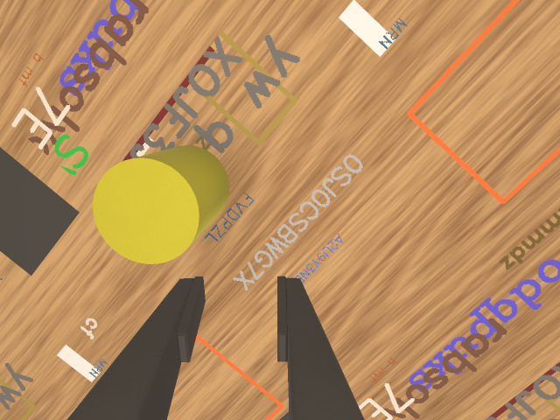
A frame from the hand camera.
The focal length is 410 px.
sensor-to-cylinder at pixel (159, 202) distance (cm) = 13.9
the spot at (138, 4) camera range (cm) = 17.3
3D dist the spot at (234, 266) to the cylinder at pixel (159, 202) (cm) = 6.8
